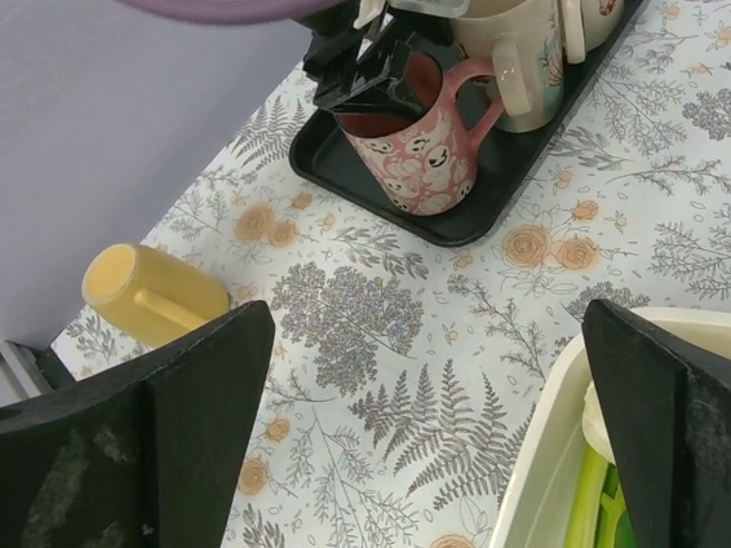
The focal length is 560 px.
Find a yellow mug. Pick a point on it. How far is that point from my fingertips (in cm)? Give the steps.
Where the fingertips would meet: pixel (427, 313), depth ≈ 14.9 cm
Yellow mug: pixel (149, 294), depth ≈ 44.3 cm
Forward = object depth - fingertip depth = 44.3 - 14.9 = 29.4 cm
Right of the fingertips ≈ -22.3 cm
Down from the fingertips ≈ 2.1 cm
Total distance = sqrt(forward^2 + right^2 + down^2) = sqrt(29.4^2 + (-22.3)^2 + 2.1^2) = 37.0 cm
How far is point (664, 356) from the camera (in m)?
0.100
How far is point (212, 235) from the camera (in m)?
0.577
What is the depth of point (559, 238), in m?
0.447
